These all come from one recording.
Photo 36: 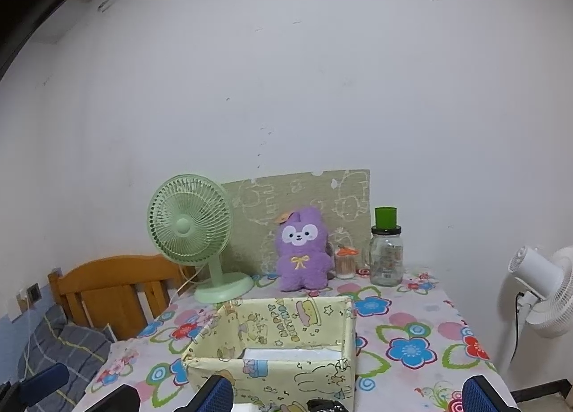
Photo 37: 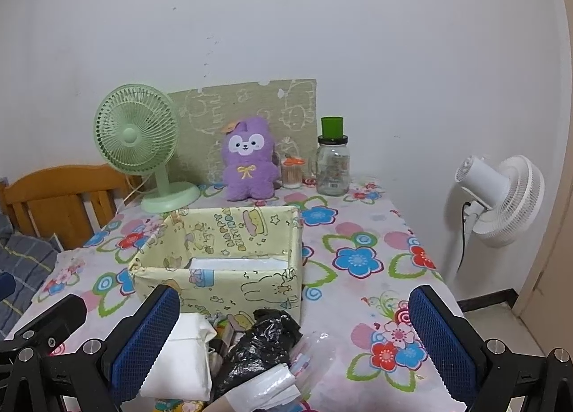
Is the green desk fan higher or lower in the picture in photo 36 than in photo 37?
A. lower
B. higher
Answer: A. lower
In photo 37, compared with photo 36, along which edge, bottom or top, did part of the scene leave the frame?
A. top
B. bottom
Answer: A. top
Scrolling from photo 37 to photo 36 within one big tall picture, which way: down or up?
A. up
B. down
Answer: A. up
